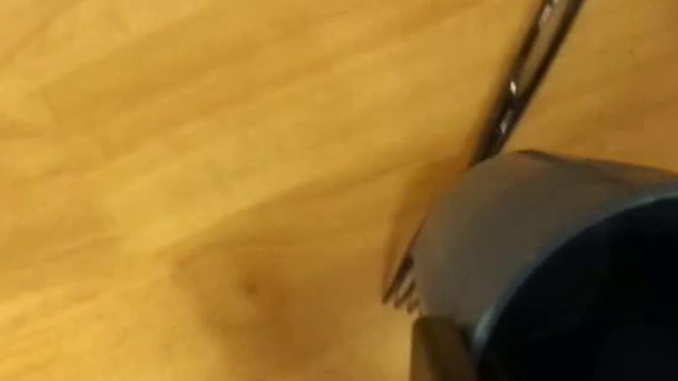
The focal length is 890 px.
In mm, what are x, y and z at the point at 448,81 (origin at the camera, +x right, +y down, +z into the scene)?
(42, -41, 351)

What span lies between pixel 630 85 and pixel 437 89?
0.08m

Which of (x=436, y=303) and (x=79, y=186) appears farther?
(x=79, y=186)

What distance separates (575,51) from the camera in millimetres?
355

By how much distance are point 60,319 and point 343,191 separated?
12.7 centimetres

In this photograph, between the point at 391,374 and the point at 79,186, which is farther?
the point at 391,374

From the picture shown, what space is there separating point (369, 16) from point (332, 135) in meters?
0.05

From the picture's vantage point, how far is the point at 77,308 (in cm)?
35.5

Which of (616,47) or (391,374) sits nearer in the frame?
(616,47)

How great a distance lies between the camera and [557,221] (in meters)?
0.16

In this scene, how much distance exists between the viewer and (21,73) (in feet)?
1.06

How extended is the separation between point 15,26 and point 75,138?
0.147ft

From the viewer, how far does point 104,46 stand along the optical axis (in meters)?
0.32

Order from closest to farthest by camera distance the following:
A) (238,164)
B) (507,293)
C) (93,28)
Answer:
(507,293) < (93,28) < (238,164)

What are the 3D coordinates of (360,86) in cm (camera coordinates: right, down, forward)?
(0.8, -3.9, 34.5)

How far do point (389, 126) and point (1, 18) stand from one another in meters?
0.15

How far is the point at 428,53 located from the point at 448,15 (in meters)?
0.02

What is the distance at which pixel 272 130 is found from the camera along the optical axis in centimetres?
34.5

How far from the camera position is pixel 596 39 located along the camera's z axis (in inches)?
13.95

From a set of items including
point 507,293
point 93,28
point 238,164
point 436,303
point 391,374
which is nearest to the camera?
point 507,293

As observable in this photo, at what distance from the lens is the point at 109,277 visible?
353 millimetres

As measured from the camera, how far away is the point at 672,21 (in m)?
0.36

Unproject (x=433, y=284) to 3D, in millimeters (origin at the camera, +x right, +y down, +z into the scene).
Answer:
(21, 21, 198)
